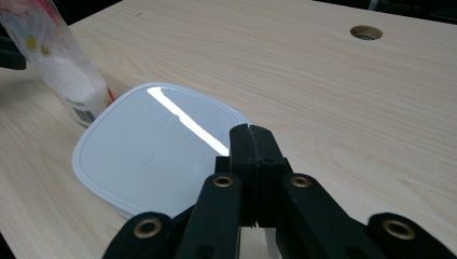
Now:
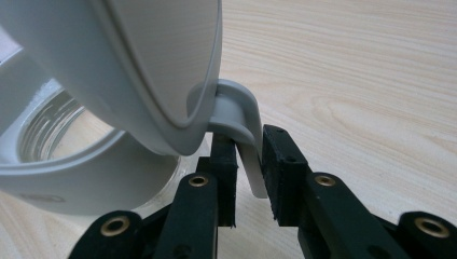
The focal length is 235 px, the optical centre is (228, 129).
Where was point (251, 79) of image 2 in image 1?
[266, 121]
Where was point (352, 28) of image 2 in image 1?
[349, 81]
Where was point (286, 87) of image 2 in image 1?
[294, 131]
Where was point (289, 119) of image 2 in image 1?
[296, 158]
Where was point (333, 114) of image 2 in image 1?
[330, 157]
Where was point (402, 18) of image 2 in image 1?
[389, 76]
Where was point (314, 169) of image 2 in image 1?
hidden
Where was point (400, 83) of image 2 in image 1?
[383, 134]
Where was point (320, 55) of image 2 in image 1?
[322, 104]
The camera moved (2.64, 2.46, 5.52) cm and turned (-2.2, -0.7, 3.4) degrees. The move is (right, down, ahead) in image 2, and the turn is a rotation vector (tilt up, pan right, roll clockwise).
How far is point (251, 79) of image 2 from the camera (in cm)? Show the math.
Same point in image 1: (266, 121)
Lens distortion: small
With the camera's turn undone = (266, 121) rotated by (2.2, 0.7, -3.4) degrees = (268, 110)
Disparity in y = 110 − 79 = 31 px
Pixels from centre = 110 − 129 = -19 px
Depth = (focal length × move down − pixels from centre × move ahead) ÷ disparity = (235 × 2.46 − (-19) × 5.52) ÷ 31 = (578.1 − (-104.88)) ÷ 31 = 682.98 ÷ 31 = 22.0 cm
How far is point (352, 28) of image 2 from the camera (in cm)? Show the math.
Same point in image 1: (349, 81)
Lens distortion: small
With the camera's turn undone = (349, 81) rotated by (2.2, 0.7, -3.4) degrees = (350, 64)
Disparity in y = 64 − 28 = 36 px
Pixels from centre = 64 − 129 = -65 px
Depth = (focal length × move down − pixels from centre × move ahead) ÷ disparity = (235 × 2.46 − (-65) × 5.52) ÷ 36 = (578.1 − (-358.8)) ÷ 36 = 936.9 ÷ 36 = 26.0 cm
